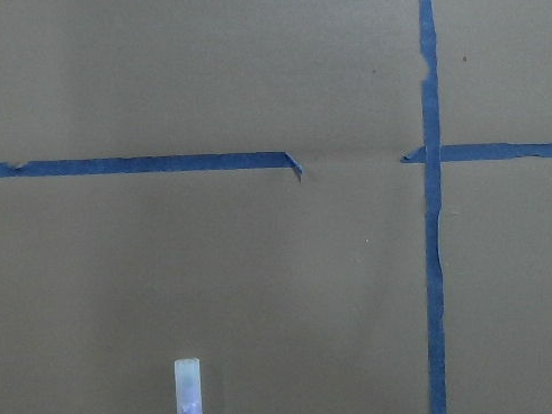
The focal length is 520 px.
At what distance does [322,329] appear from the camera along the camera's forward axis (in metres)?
0.329

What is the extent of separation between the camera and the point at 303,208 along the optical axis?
0.327 m

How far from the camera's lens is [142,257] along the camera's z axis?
33.5 centimetres

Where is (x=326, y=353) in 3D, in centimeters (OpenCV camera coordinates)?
(3.1, 9.2, 32.9)

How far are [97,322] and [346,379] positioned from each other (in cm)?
16.3

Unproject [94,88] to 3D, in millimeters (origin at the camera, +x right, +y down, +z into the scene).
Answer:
(-117, -77, 334)

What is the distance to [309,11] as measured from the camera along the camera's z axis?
323 mm

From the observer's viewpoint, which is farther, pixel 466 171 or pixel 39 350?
pixel 39 350

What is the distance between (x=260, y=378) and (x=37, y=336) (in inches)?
5.82

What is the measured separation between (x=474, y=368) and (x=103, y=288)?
0.783ft

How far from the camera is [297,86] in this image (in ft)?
1.066

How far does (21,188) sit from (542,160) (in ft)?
1.079

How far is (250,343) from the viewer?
332mm

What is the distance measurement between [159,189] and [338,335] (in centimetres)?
14.6

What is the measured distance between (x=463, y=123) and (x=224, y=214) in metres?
0.158

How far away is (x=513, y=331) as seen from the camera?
0.321 m

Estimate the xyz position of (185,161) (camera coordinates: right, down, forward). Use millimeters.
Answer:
(-58, -29, 331)

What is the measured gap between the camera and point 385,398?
0.327 meters

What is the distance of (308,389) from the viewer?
0.330 m
